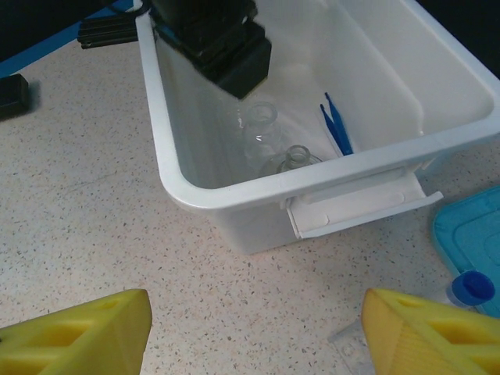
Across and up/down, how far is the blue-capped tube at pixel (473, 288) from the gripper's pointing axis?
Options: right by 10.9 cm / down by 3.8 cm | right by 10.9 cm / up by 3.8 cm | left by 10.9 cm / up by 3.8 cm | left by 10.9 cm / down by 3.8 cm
right by 10.9 cm / down by 3.8 cm
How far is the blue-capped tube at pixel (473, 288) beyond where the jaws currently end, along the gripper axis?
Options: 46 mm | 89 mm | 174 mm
46 mm
